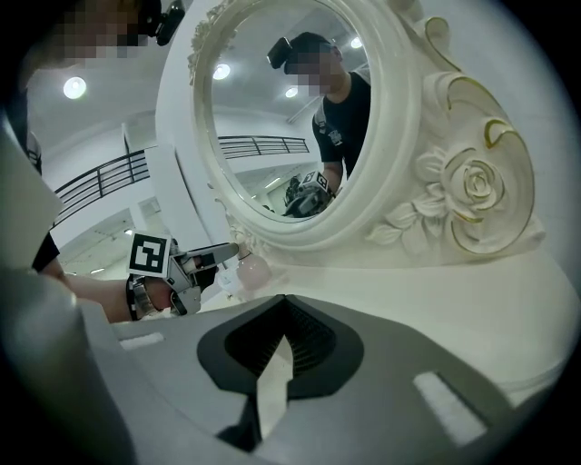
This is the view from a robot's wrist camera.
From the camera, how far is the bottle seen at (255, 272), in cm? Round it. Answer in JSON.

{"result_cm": 29}

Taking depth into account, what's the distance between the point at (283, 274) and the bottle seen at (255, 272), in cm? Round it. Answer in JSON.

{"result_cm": 6}

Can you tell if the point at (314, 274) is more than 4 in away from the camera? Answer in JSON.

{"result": true}

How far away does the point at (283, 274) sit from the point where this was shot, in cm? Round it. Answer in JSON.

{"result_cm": 30}

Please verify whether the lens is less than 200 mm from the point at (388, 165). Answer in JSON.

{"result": true}

